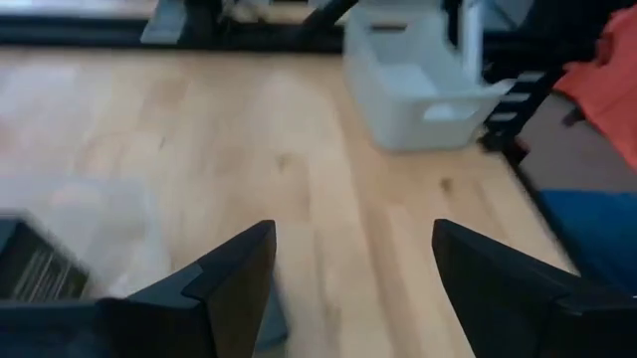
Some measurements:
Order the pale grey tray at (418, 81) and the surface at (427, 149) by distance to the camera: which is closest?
The surface at (427, 149)
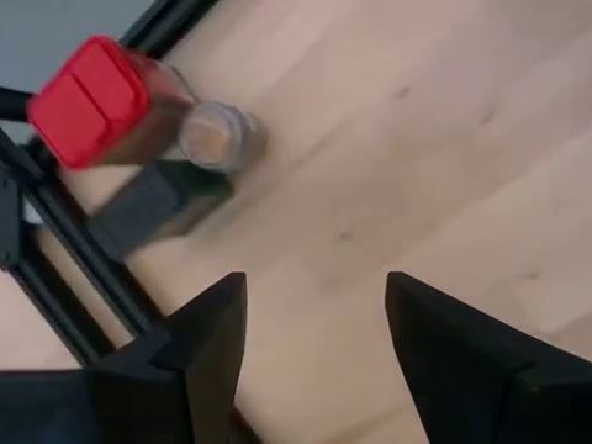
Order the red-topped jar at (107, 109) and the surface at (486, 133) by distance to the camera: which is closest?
The red-topped jar at (107, 109)
